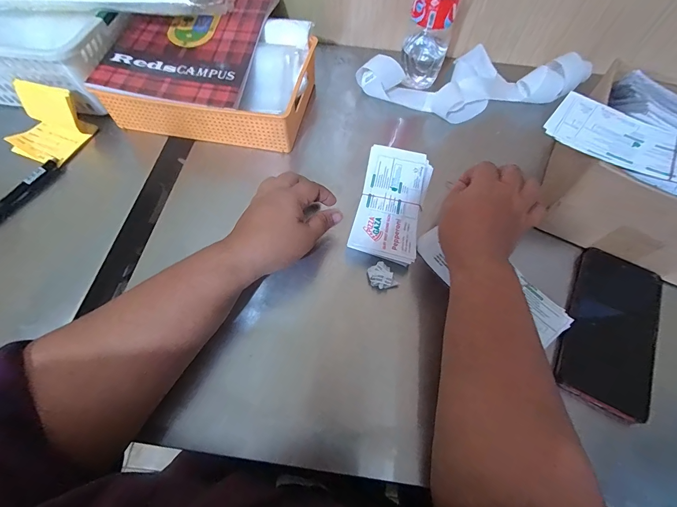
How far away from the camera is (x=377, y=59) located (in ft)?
1.511

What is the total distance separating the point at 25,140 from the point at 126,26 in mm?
198

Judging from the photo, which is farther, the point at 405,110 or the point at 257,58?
the point at 405,110

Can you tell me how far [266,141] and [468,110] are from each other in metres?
0.290

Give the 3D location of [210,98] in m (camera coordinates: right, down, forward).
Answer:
(-0.154, -0.187, 0.396)

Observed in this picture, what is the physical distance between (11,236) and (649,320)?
0.715 meters

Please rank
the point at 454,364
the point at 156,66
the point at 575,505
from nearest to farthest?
the point at 575,505 → the point at 454,364 → the point at 156,66

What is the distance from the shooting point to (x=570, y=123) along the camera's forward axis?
31.3 centimetres

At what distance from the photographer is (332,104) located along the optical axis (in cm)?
49.1

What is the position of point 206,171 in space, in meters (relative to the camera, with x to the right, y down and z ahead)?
(-0.170, -0.105, 0.421)

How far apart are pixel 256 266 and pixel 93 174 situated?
0.307m

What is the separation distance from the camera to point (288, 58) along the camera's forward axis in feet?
1.433

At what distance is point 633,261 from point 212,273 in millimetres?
431

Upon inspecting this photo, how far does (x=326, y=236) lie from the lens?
377 mm

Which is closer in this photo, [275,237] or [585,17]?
[275,237]

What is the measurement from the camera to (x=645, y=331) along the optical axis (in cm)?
34.1

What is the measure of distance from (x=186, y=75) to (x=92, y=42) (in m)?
0.111

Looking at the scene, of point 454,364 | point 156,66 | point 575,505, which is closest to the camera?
point 575,505

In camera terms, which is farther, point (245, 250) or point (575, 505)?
point (245, 250)

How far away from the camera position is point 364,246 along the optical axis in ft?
1.179

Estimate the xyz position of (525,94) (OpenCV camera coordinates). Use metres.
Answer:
(0.267, -0.228, 0.471)

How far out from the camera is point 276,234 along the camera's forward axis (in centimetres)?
30.2

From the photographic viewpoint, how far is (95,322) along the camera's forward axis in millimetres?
260
